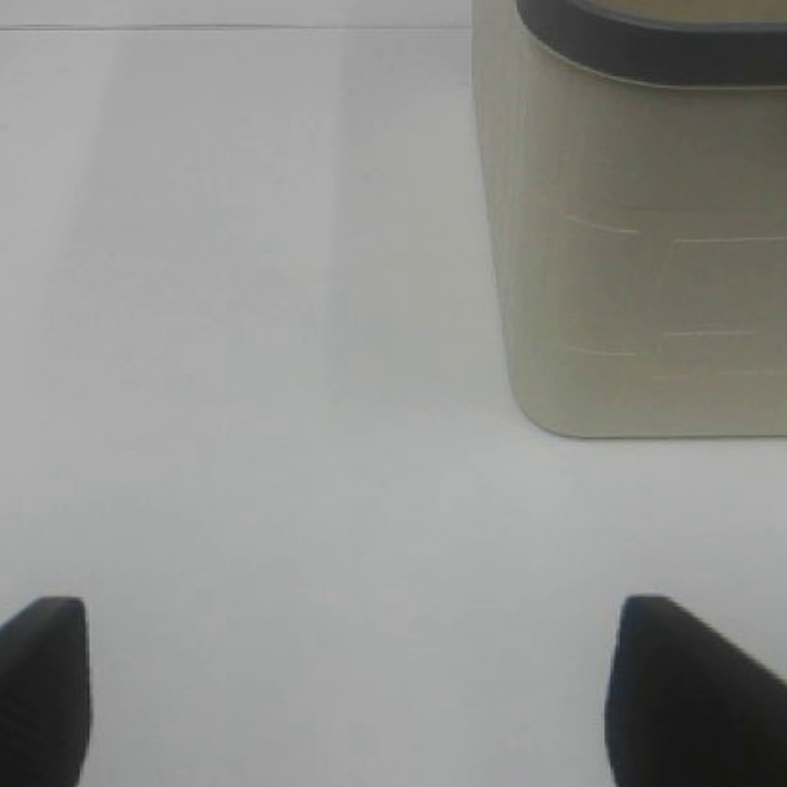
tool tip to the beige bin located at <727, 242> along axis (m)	0.21
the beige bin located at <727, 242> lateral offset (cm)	right 13
